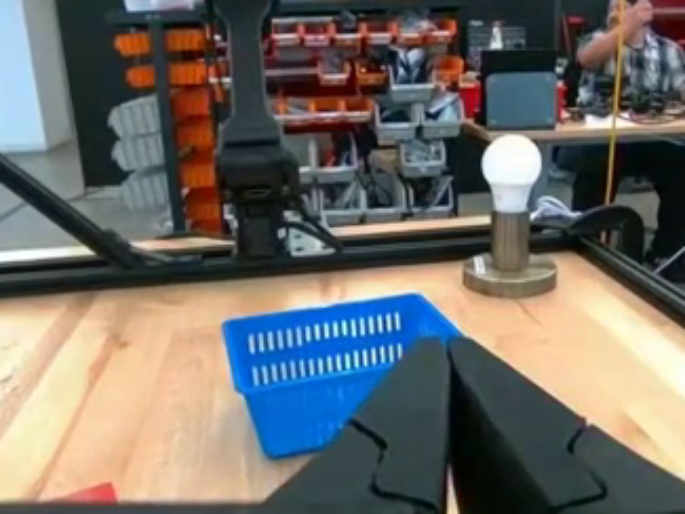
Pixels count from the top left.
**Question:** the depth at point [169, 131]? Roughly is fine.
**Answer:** 268 centimetres.

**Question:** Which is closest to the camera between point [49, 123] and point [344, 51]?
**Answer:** Point [344, 51].

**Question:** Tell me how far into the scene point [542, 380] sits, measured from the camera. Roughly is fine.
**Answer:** 51 centimetres.

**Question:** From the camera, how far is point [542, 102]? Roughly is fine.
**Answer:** 230 centimetres.

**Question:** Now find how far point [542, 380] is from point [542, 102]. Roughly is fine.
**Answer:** 198 centimetres.

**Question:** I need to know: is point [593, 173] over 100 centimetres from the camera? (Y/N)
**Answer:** Y.

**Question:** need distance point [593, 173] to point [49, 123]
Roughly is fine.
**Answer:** 406 centimetres.

